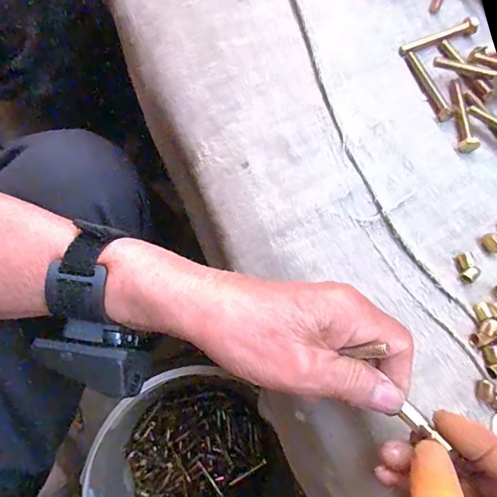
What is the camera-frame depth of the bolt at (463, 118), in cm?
32.4
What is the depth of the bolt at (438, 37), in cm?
34.6
